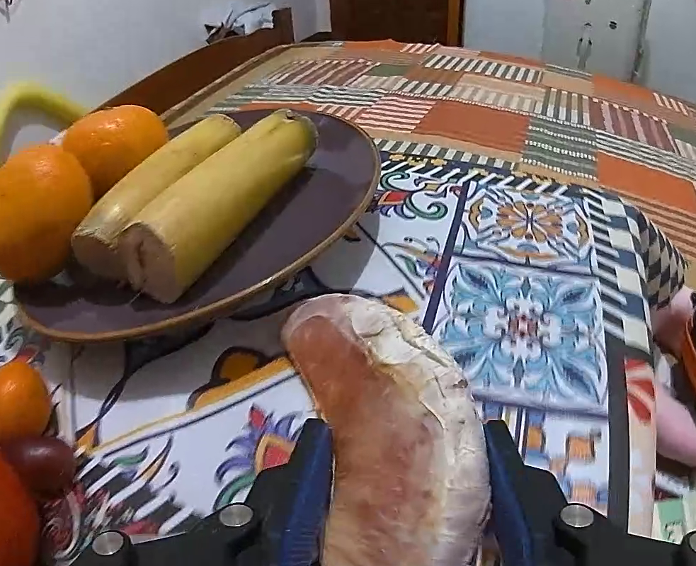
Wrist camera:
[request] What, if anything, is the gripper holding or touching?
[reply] It is holding a pinkish, peeled citrus wedge with white pith on it.
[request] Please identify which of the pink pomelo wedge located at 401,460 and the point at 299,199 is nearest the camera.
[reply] The pink pomelo wedge located at 401,460, I think.
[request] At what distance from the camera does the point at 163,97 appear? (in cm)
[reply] 89.1 cm from the camera.
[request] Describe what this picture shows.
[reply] A gripper is over a table with a colorful patterned cloth, with a peeled citrus segment between its jaws and fruit and a plate nearby, in a room with a patchwork-covered surface behind.
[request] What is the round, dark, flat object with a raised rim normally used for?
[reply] Holding or serving food
